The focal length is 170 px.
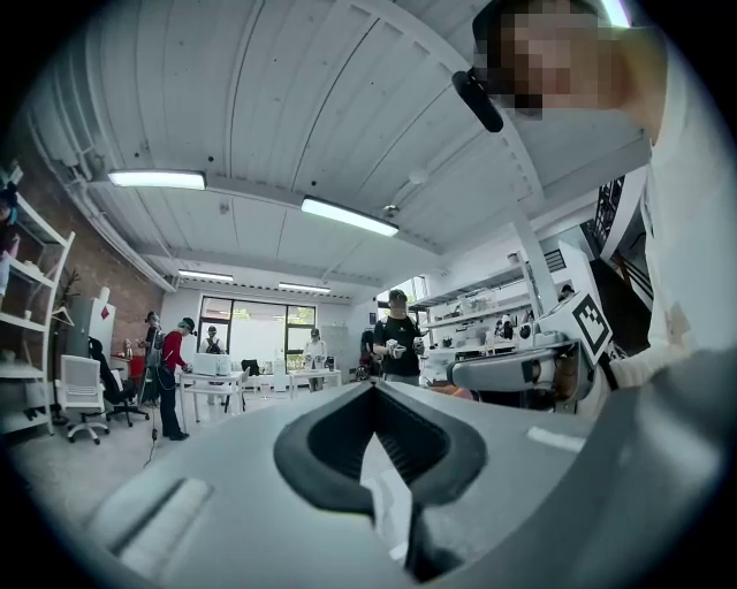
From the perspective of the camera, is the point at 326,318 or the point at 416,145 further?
the point at 326,318

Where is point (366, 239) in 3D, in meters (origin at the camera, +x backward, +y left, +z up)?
(-2.898, 0.067, 0.950)

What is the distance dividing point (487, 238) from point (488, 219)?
0.32 metres

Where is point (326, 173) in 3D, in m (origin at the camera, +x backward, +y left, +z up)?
(-1.606, 0.473, 1.308)

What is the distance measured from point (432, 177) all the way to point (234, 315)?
574.0 cm

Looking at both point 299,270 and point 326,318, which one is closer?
point 299,270

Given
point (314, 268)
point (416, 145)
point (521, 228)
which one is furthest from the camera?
point (314, 268)

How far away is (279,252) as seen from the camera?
302.9 centimetres

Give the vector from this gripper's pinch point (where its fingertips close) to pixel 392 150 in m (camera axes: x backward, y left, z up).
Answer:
(-1.285, -0.200, 1.467)

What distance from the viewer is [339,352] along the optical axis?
16.943 feet

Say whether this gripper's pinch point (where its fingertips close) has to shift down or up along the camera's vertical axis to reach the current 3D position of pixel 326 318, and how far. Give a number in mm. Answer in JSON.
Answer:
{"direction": "down", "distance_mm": 683}

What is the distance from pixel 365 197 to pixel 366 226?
39.3cm

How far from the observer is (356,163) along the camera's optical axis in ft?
5.04

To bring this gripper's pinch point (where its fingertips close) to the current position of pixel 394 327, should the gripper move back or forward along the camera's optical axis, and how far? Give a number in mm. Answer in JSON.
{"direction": "forward", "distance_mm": 1638}

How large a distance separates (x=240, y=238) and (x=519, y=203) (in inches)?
173.68

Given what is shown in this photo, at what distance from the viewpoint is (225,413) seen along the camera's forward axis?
2.09 m

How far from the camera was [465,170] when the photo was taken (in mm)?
1574

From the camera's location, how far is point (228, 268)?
3.37 metres

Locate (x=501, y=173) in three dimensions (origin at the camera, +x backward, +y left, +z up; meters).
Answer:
(-1.518, -1.554, 1.454)

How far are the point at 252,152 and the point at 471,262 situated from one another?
24.002ft

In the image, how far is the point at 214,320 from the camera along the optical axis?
12.905ft

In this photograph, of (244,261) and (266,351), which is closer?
(244,261)

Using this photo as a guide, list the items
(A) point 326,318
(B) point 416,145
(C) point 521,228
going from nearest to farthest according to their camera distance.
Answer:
1. (B) point 416,145
2. (C) point 521,228
3. (A) point 326,318

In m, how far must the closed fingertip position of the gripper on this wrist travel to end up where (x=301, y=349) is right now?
5.75

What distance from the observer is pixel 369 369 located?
5.00m

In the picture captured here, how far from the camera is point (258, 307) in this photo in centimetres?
480.5

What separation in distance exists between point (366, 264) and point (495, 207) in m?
2.63
